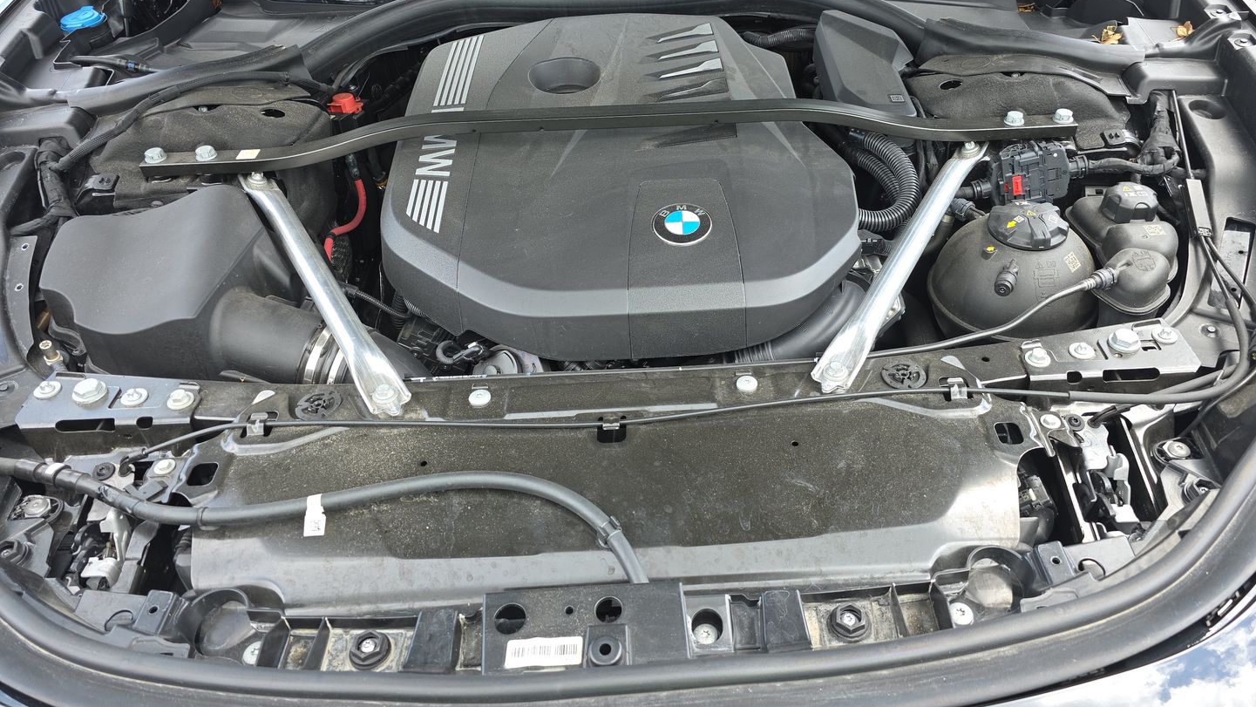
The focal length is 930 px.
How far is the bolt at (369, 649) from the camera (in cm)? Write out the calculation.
Endpoints: (348, 649), (390, 649)
Real size ≈ 3.6 cm
Apparent size = 390 - 348 = 42 px
Distance from the camera = focal length · real size / apparent size = 930 · 3.6 / 42 = 79.7 cm
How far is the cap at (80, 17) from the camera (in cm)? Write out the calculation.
Endpoints: (59, 25), (105, 13)
Real size ≈ 6.5 cm
Apparent size = √((105 - 59)² + (25 - 13)²) = 48 px
Distance from the camera = focal length · real size / apparent size = 930 · 6.5 / 48 = 125.9 cm
